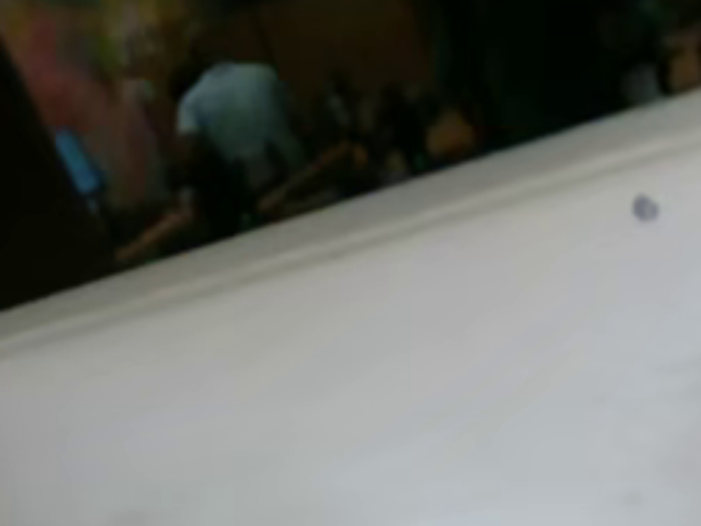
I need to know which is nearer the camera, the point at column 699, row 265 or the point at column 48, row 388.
The point at column 699, row 265
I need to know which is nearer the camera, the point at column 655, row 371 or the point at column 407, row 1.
The point at column 655, row 371
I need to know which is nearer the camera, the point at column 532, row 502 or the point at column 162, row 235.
The point at column 532, row 502
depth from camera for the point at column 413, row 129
Roughly 32.2 in
